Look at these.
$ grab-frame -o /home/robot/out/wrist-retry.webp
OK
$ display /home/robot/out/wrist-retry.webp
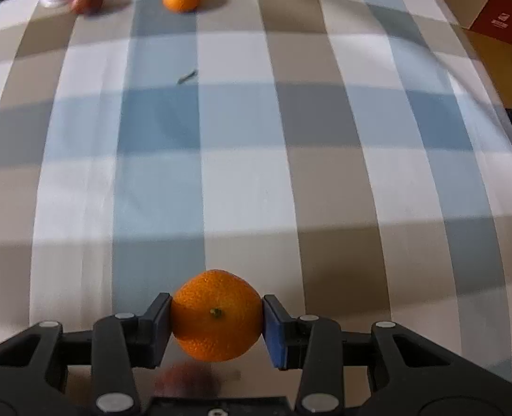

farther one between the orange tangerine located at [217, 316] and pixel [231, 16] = Pixel [231, 16].
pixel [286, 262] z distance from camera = 9.3 inches.
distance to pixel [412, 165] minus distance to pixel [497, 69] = -49.9 inches.
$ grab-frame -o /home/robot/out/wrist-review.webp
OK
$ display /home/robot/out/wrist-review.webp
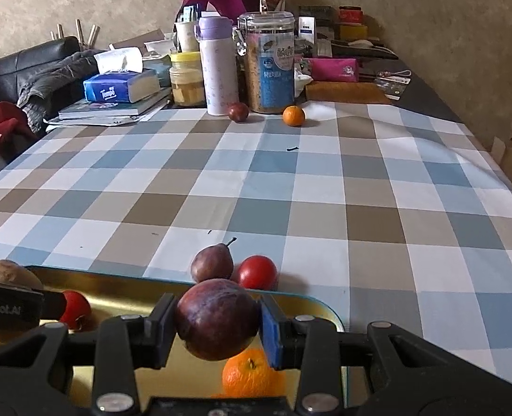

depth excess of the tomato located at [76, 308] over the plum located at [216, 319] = 5.4 inches.
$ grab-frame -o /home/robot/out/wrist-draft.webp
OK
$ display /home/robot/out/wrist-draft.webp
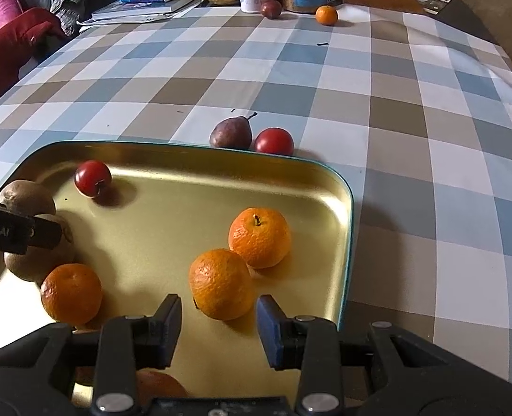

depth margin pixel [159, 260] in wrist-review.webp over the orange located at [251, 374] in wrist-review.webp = 5.3 inches.
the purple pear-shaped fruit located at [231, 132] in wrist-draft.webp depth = 11.8 inches.
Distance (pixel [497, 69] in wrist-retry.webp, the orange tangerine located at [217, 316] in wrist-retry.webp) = 85.7 inches.
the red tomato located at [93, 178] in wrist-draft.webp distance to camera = 11.0 inches.
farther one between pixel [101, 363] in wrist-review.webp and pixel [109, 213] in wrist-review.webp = Pixel [109, 213] in wrist-review.webp.
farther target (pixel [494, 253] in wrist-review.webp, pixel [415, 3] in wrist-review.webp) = Pixel [415, 3] in wrist-review.webp.
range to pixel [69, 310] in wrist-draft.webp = 7.7 inches.
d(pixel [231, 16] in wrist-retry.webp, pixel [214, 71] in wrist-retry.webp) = 3.2 inches.
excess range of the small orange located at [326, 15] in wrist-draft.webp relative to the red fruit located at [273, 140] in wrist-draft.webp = 9.1 inches.
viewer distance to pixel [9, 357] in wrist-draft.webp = 2.4 inches.
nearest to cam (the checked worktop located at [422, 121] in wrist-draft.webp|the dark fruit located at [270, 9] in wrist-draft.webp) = The checked worktop.
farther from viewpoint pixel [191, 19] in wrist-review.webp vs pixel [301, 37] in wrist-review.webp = Pixel [301, 37] in wrist-review.webp.
